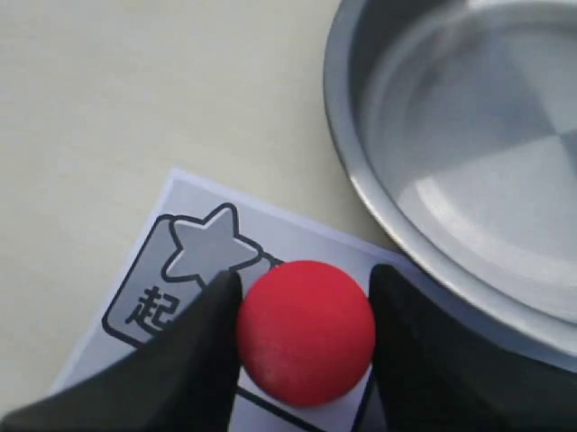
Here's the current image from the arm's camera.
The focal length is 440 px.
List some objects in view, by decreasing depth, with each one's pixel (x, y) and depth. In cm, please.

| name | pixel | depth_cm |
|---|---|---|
| metal bowl | [453, 123] | 18.4 |
| white card | [198, 228] | 17.9 |

